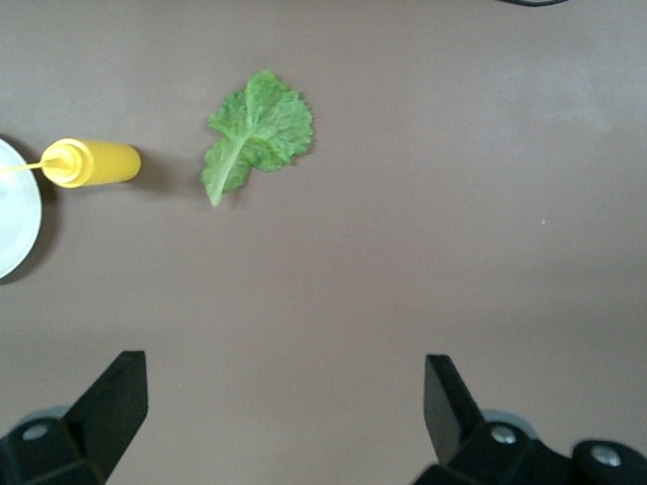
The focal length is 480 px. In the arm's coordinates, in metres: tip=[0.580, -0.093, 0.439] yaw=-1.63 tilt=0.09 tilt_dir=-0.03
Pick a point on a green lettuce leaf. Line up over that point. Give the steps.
Green lettuce leaf: at (264, 119)
Spot straight below the gripper: (310, 231)
Gap right in the image ≈ -0.054 m
Gap up in the image ≈ 0.140 m
Image right, in the arm's axes = (cos(yaw), sin(yaw)) = (cos(-1.63), sin(-1.63)) = (-0.059, -0.998)
Image up, in the arm's axes = (-sin(yaw), cos(yaw)) = (0.998, -0.059)
Move = gap right * image right + gap up * image up = -0.054 * (-0.059, -0.998) + 0.140 * (0.998, -0.059) = (0.143, 0.046) m
New position = tip + move = (0.580, -0.093) + (0.143, 0.046) = (0.723, -0.047) m
Length of the move = sqrt(0.143^2 + 0.046^2) = 0.150 m
Already lined up (within 0.02 m)? 0.150 >= 0.02, so no
